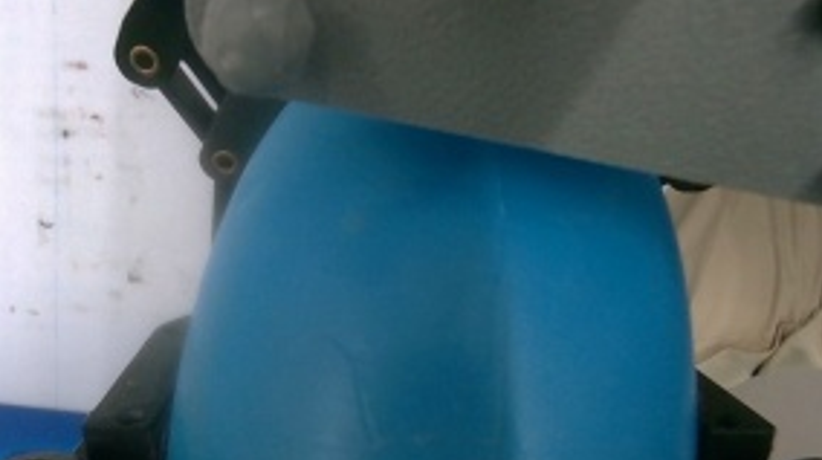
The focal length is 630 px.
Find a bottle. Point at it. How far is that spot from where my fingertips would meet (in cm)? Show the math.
Where the fingertips would meet: pixel (387, 352), depth: about 11.2 cm
Bottle: pixel (426, 345), depth: about 6.2 cm
Ahead = object depth - fingertip depth = 6.2 - 11.2 = -5.0 cm
Right of the fingertips: about -0.1 cm
Down from the fingertips: about -0.4 cm
Straight-line distance = sqrt(ahead^2 + right^2 + down^2) = sqrt((-5.0)^2 + (-0.1)^2 + (-0.4)^2) = 5.0 cm
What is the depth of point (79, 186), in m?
0.304
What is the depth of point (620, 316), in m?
0.065
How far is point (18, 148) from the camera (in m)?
0.300
